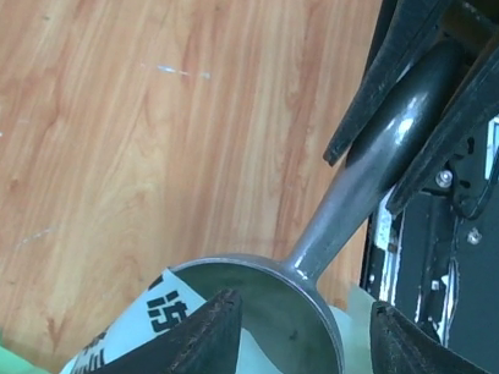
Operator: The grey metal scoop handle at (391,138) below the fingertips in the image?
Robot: no
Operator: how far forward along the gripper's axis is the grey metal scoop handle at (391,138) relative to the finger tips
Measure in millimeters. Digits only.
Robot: 34
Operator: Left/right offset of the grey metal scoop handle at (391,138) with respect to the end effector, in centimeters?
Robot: right: 2.5
